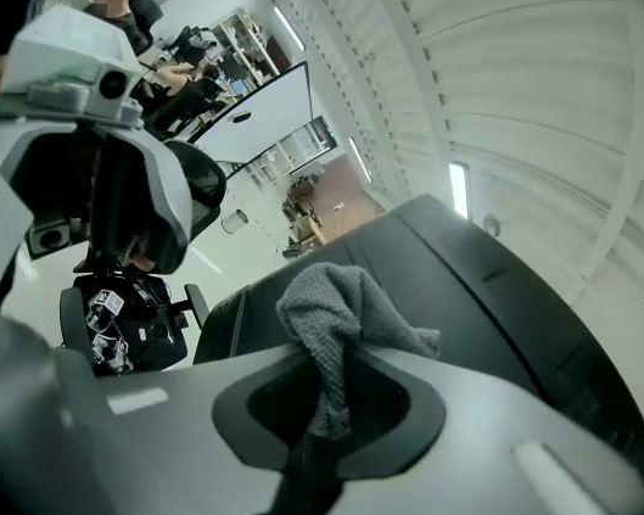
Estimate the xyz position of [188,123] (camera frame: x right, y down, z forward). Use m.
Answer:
(-1.480, -1.418, 1.481)

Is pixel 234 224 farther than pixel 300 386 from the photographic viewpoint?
Yes

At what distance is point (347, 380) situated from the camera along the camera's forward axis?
9.2cm

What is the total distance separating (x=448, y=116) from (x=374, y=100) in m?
1.629

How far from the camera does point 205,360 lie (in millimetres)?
355

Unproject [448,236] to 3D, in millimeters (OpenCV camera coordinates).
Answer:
(244, -38, 307)

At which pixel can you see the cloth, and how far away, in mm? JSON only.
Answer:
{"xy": [335, 313], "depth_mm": 97}

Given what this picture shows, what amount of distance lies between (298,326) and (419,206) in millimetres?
441

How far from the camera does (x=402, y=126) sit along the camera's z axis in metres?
2.163

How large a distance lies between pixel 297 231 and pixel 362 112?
326.0 cm

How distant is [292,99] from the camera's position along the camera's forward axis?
990 millimetres

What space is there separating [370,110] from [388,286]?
338.5 centimetres

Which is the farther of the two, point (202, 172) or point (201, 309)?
point (201, 309)

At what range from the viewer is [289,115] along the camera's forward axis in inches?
47.82

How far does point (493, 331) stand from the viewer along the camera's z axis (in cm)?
16.6

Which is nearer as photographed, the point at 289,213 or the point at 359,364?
the point at 359,364

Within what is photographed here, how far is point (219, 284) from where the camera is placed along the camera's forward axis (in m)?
1.880

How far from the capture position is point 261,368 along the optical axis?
2.73 inches
